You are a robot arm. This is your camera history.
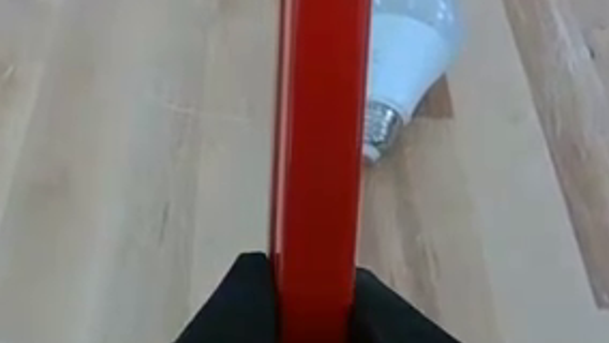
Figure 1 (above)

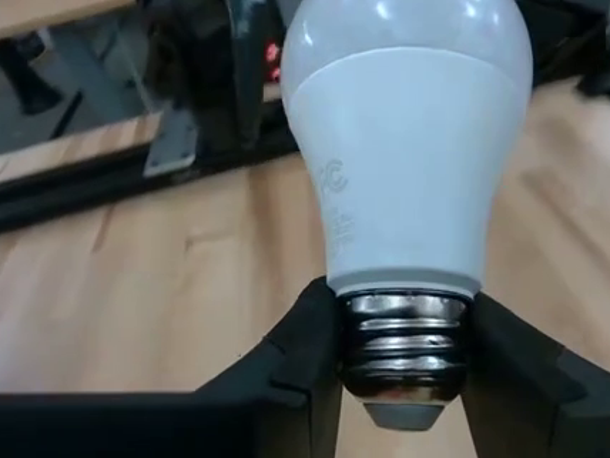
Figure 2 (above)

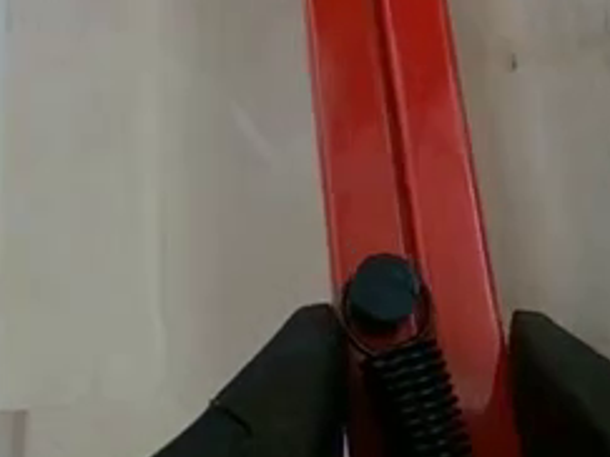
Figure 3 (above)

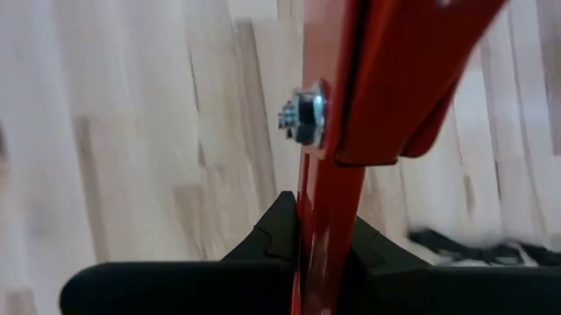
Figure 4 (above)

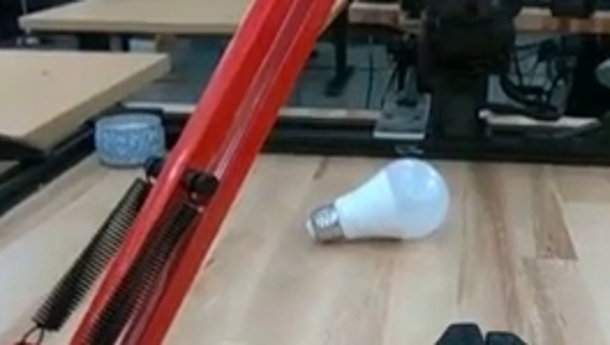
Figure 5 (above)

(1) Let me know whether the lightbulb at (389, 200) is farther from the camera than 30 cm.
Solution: Yes.
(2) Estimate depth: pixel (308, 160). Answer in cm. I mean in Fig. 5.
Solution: 70.1 cm from the camera.
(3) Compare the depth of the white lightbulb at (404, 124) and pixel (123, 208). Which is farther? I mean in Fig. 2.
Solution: Pixel (123, 208) is the more distant one.
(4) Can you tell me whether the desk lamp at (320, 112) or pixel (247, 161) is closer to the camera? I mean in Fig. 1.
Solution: The desk lamp at (320, 112) sits closer.
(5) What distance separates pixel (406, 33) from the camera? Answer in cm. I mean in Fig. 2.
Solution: About 9.6 cm from the camera.
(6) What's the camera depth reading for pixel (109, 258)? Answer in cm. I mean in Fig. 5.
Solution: It's 23.3 cm away.
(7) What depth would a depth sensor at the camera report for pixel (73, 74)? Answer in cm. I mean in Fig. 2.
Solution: It's roughly 191.8 cm from the lens.
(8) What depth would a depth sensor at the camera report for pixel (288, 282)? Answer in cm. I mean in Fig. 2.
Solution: Roughly 34.8 cm.
